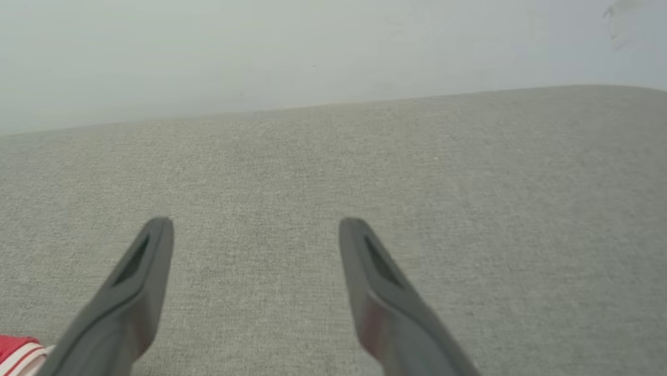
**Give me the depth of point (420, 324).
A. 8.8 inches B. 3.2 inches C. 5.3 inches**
B

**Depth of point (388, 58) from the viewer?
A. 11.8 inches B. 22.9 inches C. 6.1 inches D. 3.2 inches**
B

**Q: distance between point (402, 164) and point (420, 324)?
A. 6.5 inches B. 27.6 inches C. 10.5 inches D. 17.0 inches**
C

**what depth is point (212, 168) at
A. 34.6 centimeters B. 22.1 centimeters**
A

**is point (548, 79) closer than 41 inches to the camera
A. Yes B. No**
A

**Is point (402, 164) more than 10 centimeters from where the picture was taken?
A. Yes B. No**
A

